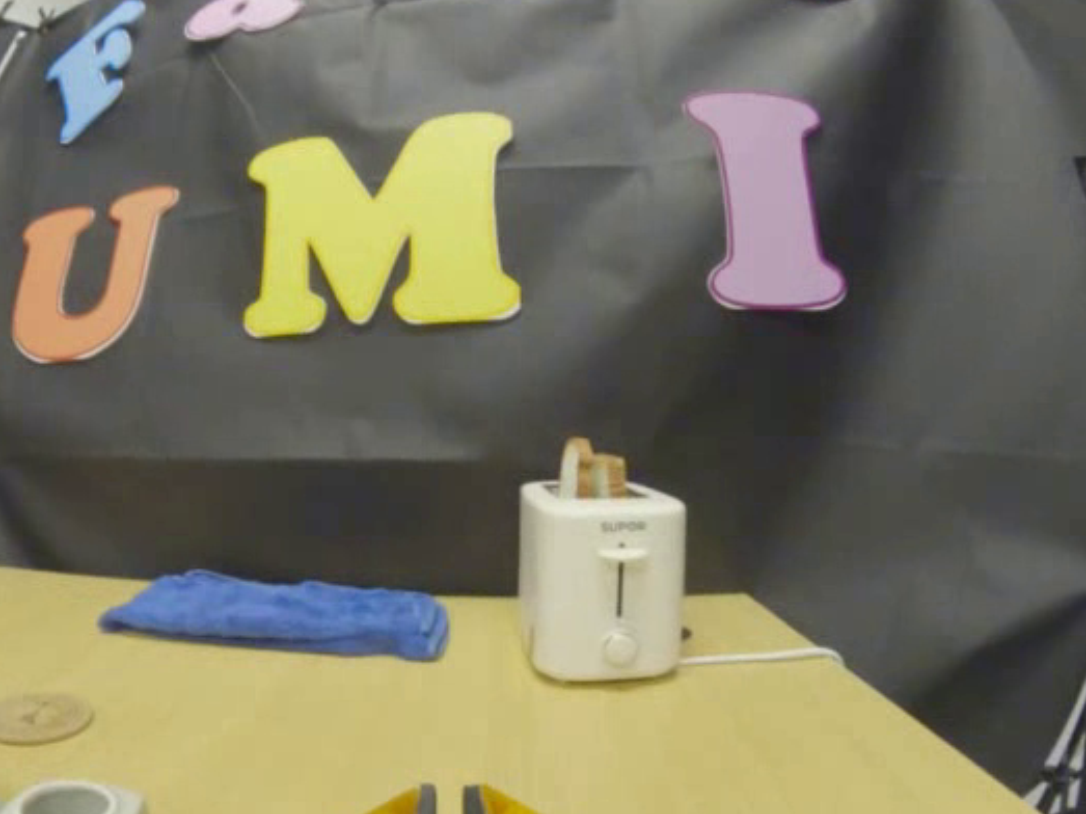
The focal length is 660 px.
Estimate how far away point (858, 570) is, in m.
0.660
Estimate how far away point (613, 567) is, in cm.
50.8
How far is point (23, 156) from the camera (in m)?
0.867
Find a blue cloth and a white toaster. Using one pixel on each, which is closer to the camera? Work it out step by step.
Blue cloth: pixel (210, 607), depth ~ 66.9 cm
White toaster: pixel (596, 540), depth ~ 50.8 cm
Compare the depths: 50.8 < 66.9
Closer: white toaster
